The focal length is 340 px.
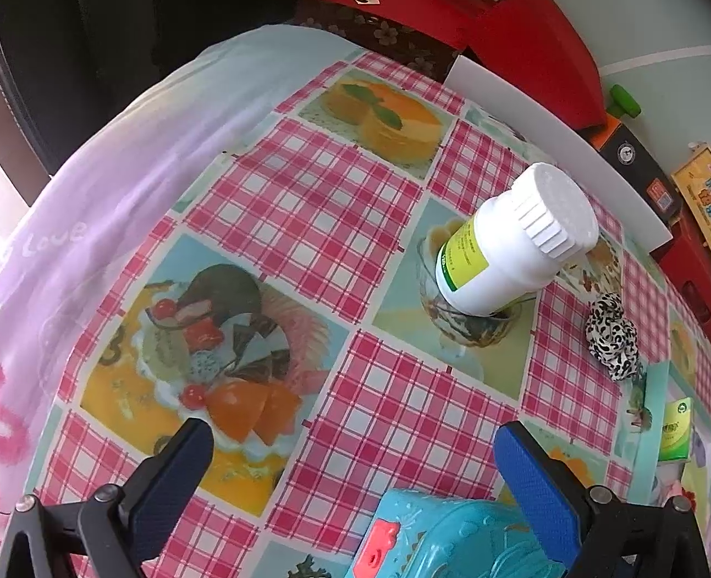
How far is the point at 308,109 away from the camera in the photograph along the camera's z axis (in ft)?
0.799

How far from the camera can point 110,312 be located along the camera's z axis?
0.479ft

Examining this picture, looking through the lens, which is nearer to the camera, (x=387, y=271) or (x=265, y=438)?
(x=265, y=438)

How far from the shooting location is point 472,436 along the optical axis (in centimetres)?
17.9

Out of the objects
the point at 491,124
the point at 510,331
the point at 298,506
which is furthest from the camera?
the point at 491,124

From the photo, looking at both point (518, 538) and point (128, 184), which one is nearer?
point (518, 538)

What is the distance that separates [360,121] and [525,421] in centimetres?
25.5

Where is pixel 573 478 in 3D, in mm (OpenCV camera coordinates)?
(60, 50, 67)

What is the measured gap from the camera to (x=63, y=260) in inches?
5.82

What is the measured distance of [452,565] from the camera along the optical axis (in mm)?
77

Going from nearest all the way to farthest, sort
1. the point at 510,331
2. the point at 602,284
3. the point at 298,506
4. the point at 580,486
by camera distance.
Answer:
the point at 580,486 → the point at 298,506 → the point at 510,331 → the point at 602,284

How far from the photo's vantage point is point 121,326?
5.73 inches

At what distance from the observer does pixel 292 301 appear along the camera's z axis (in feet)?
0.595

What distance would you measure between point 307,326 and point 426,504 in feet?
0.353

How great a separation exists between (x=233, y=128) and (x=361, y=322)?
0.167m

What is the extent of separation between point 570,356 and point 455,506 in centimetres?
18.7

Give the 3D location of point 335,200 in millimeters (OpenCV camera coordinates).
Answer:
(-13, -58, 215)

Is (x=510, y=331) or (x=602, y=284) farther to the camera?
(x=602, y=284)

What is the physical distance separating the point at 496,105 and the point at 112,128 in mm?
408

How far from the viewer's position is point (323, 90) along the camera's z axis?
10.24 inches

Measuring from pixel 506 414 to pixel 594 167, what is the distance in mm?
356

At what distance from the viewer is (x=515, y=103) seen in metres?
0.338

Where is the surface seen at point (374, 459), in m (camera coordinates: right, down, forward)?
(0.010, 0.089, 0.161)
